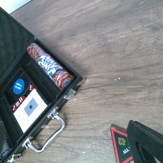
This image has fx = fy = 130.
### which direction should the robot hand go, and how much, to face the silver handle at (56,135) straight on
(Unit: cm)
1.9 centimeters to the left; 15.6 centimeters down

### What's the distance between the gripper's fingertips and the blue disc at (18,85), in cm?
~33.4 centimeters

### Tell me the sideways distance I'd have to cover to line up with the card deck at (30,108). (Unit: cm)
8.6 centimeters to the left

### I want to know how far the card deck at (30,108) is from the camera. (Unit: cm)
~32.4 centimeters

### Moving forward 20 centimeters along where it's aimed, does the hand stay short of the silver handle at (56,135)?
nope

